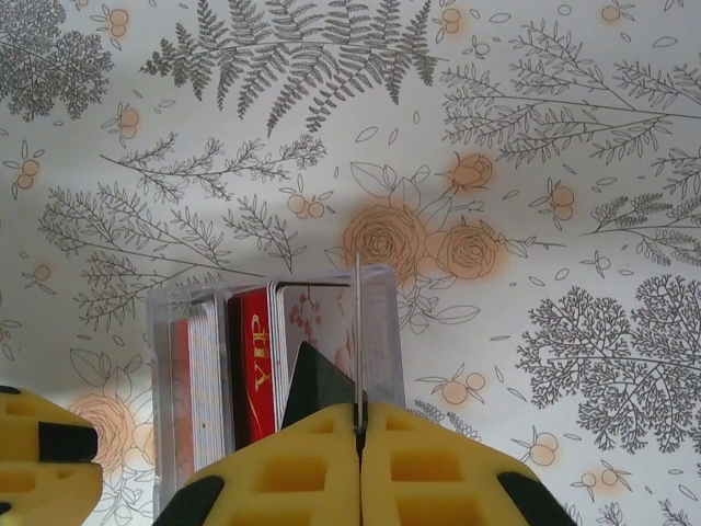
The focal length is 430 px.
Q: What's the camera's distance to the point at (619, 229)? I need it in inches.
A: Around 8.0 inches.
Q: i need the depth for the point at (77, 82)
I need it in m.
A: Around 0.235 metres.
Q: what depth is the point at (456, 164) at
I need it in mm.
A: Around 212 millimetres.
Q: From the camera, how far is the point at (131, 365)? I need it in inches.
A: Around 8.5 inches.
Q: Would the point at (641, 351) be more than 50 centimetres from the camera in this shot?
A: No.
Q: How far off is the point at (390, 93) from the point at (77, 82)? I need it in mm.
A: Around 173 millimetres.
